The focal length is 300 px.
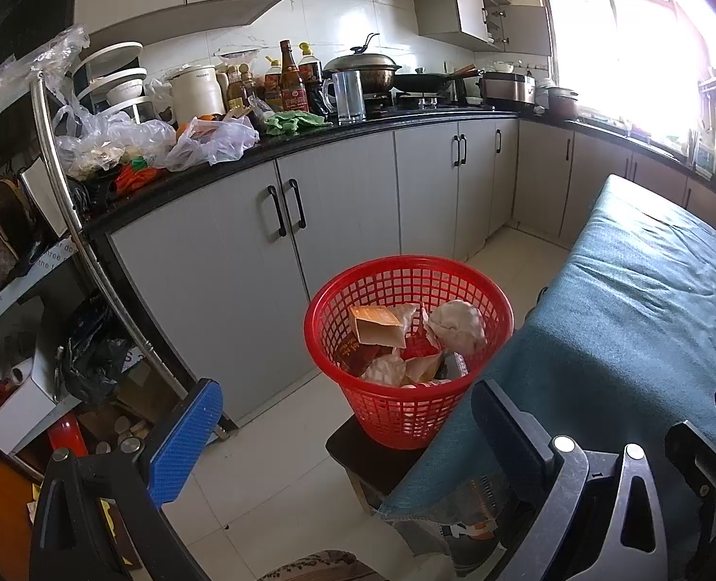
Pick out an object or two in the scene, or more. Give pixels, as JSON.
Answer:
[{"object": "trash-filled red basket", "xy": [409, 341]}]

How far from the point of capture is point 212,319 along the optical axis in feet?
2.075

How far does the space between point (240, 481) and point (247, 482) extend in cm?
2.1

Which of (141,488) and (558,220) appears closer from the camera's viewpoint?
(141,488)

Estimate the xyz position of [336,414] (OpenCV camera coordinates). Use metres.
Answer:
(-0.068, 0.404, 0.893)

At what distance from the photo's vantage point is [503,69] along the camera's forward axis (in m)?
1.222

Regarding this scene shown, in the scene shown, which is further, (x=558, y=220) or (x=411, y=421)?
(x=558, y=220)

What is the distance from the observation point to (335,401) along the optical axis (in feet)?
3.067

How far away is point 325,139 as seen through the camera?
2.086ft

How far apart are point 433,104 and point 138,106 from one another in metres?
1.078

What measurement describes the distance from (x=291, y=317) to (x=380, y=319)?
0.572 metres

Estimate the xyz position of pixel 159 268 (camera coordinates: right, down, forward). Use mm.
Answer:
(-400, -46, 496)

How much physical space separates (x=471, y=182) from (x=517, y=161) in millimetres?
609

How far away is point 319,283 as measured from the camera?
0.827m

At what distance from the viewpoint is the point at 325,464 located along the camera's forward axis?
75.7 centimetres

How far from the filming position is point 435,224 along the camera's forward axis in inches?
43.81

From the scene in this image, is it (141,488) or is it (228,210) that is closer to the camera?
(141,488)

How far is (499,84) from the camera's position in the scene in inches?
49.50
